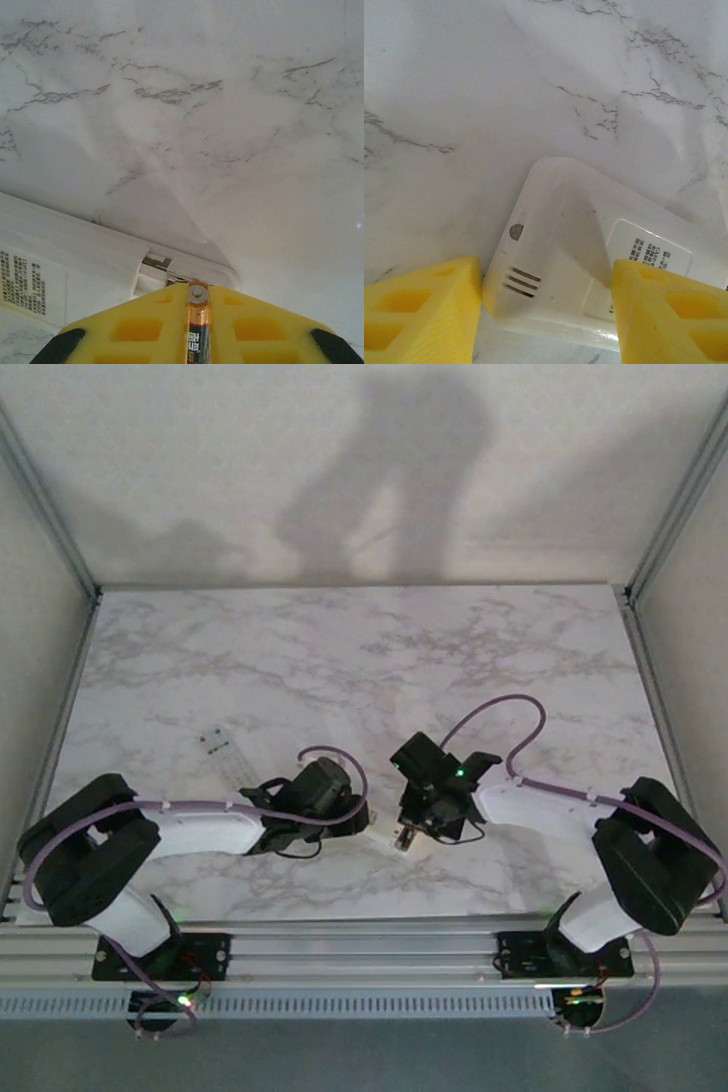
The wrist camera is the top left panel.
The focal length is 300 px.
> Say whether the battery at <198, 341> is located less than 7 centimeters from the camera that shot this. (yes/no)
No.
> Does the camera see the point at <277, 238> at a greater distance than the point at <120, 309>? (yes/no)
Yes.
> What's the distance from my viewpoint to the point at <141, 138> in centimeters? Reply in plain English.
10.7 centimeters or so.
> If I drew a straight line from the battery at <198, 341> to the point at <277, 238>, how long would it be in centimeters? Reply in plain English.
It's about 4.5 centimeters.
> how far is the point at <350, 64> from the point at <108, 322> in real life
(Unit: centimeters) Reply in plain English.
9.1 centimeters
